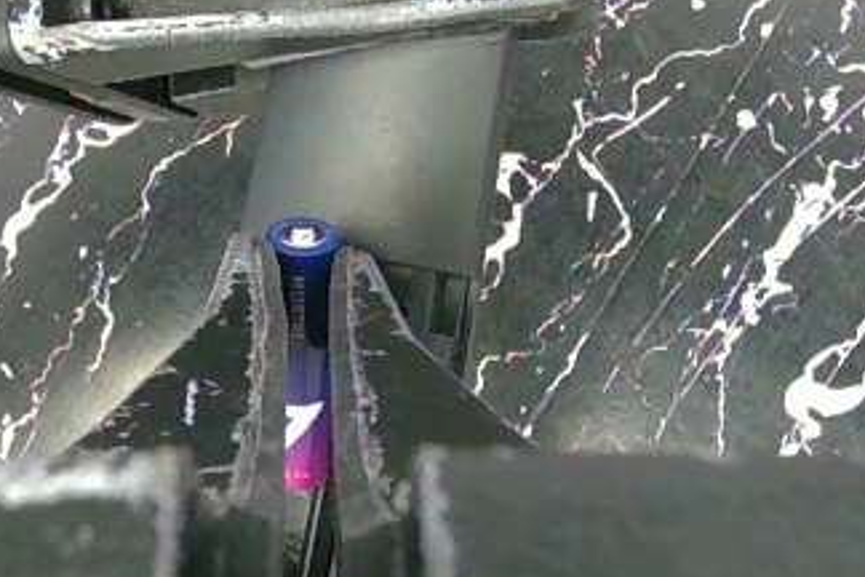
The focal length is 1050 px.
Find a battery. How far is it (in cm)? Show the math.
Location: (305, 241)
Edge pixels: (305, 217), (305, 490)
Size in the image = 490 - 217 = 273 px
Physical size ~ 3.7 cm
Depth = focal length * physical size / size in the image = 1050 * 3.7 / 273 = 14.2 cm
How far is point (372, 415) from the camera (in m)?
0.087
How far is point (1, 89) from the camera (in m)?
0.171
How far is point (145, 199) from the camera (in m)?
0.417
